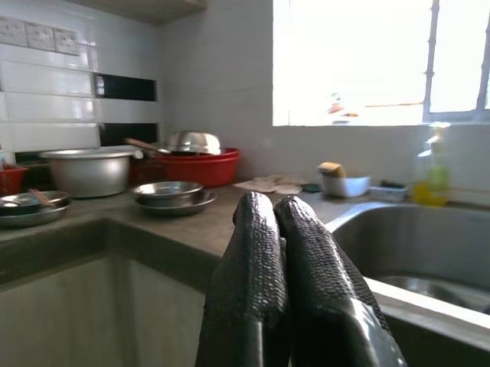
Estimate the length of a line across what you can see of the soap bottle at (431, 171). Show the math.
Real span ≈ 18.9 cm
Opposite edges: (430, 205), (434, 124)
Span in pixels = √((434 − 430)² + (205 − 124)²) = 81 px
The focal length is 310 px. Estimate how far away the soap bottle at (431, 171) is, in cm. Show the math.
Distance = focal length × real span / span in pixels = 310 × 18.9 / 81 = 72.3 cm
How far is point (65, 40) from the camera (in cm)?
109.1
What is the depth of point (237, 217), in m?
0.088
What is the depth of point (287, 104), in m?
1.094
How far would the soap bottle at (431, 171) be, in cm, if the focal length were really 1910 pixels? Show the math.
Distance = focal length × real span / span in pixels = 1910 × 18.9 / 81 = 445.7 cm
